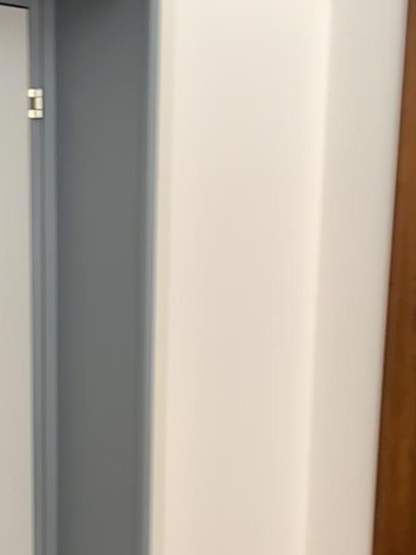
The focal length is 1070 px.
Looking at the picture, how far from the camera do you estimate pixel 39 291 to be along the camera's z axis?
2991 mm

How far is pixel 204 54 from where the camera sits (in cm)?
293

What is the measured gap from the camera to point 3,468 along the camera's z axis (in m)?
2.98

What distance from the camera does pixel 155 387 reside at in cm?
284

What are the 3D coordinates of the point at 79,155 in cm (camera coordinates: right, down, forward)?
(-35, -33, 291)

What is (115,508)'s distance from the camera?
2.91 meters

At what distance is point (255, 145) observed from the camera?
10.2ft

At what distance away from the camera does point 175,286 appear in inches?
114

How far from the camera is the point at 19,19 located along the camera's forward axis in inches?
115

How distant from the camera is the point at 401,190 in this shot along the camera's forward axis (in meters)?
3.10
